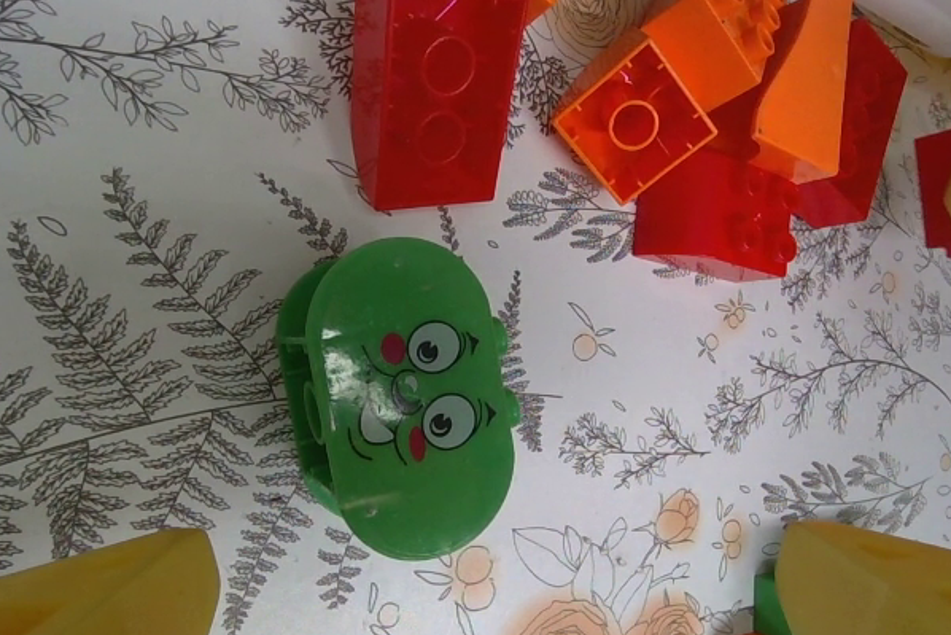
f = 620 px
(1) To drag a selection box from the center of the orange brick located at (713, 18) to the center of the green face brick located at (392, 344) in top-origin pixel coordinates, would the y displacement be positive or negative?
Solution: Positive.
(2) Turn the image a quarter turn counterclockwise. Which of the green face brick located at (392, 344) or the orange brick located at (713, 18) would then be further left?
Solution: The orange brick.
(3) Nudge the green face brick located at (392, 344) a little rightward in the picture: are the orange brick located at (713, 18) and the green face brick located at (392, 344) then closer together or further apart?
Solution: Closer together.
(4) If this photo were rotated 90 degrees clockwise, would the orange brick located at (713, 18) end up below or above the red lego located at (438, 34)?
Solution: Below.
